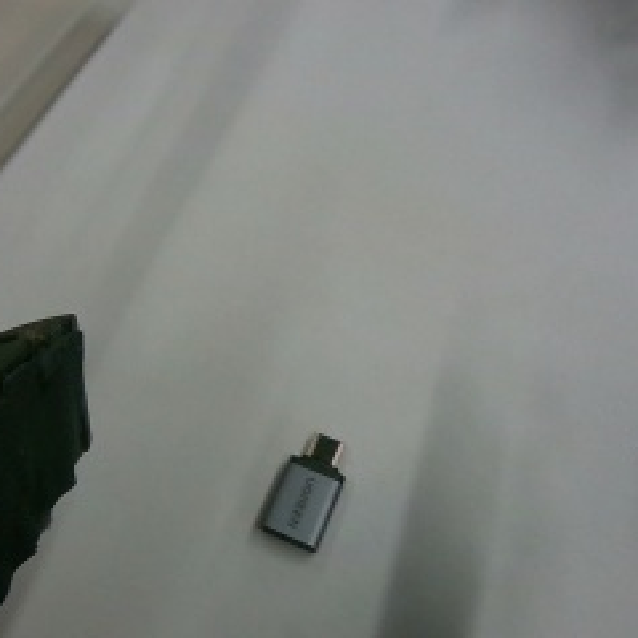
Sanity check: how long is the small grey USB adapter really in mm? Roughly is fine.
27

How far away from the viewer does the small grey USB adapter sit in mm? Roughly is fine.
135

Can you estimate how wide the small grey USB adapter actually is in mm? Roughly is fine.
15

